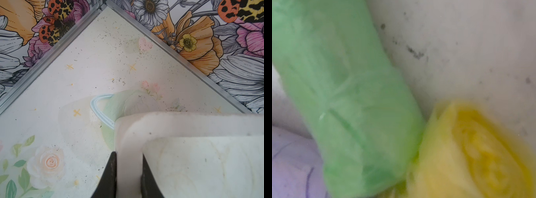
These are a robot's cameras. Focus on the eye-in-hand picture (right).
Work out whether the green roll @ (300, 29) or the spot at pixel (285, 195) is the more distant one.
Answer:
The spot at pixel (285, 195)
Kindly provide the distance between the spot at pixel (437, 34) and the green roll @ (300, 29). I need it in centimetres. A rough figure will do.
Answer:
About 4 cm
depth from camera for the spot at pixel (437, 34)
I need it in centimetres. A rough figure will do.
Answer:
About 9 cm
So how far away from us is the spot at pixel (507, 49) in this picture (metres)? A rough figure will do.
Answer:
About 0.08 m
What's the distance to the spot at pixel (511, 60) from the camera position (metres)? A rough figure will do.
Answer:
About 0.08 m
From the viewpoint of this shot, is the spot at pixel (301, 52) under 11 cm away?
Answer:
Yes
